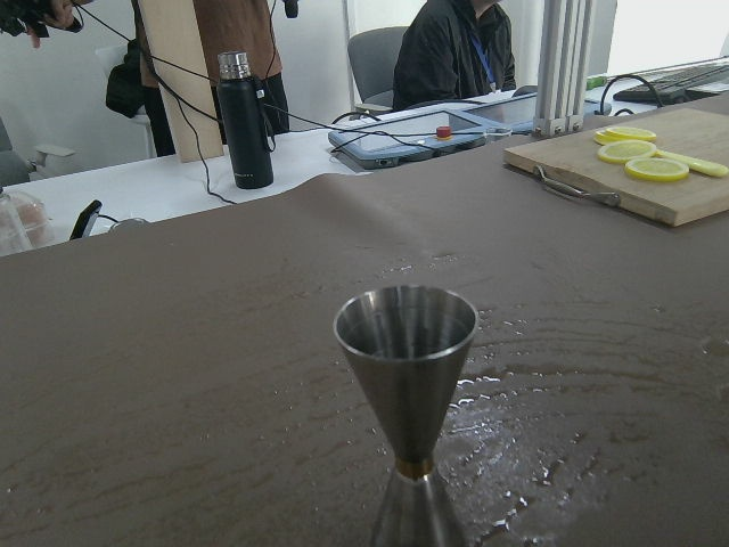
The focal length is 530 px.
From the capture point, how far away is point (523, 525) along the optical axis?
232 mm

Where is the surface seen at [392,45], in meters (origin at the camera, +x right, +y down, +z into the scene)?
(0.115, -0.977, 2.236)

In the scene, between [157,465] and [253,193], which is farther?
[253,193]

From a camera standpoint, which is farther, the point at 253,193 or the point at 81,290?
the point at 253,193

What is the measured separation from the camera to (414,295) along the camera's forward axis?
0.190 metres

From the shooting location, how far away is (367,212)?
0.549 meters

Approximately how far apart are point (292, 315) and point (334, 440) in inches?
5.10

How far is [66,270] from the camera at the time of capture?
0.485m

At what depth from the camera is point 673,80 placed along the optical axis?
135.5 centimetres

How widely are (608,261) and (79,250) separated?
0.489 metres

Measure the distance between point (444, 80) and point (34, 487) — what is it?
1.834 m

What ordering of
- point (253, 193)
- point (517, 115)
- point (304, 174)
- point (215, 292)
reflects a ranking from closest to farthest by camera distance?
point (215, 292), point (253, 193), point (304, 174), point (517, 115)

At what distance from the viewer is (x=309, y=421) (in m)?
0.297

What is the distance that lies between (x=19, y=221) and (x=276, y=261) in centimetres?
33.1

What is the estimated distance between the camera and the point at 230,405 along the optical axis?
0.313 metres

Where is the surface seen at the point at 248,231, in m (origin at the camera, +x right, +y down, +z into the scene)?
(-0.117, -0.045, 0.532)

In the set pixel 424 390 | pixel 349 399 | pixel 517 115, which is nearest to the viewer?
pixel 424 390

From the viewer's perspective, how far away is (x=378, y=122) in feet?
3.850

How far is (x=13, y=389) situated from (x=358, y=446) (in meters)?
0.233

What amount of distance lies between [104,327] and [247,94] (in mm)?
590

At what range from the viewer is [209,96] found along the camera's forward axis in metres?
1.096

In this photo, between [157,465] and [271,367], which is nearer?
[157,465]

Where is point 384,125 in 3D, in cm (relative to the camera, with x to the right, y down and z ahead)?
(4.2, -32.9, 115.8)
